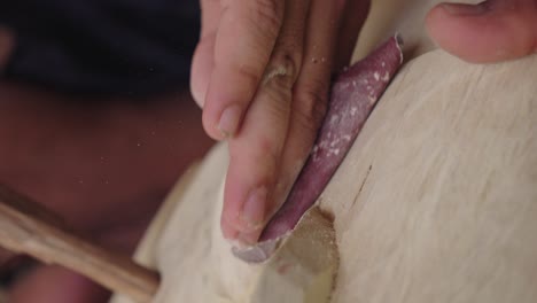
Estimate the camera's range to the spot at pixel (261, 118).
1. 550mm 2. 305mm 3. 994mm 4. 169mm
2
Range to the folded sandpaper piece @ (332, 140)?
1. 311mm 2. 661mm
1
Estimate how far from the lens the spot at pixel (231, 108) is.
1. 501mm 2. 299mm 3. 837mm
2
How far away from the viewer does the spot at pixel (306, 145) sit?
1. 466mm 2. 314mm
2
need distance the spot at pixel (366, 239) to the folded sandpaper piece @ (332, 140)
1. 27mm 2. 45mm 3. 75mm 4. 16mm
2
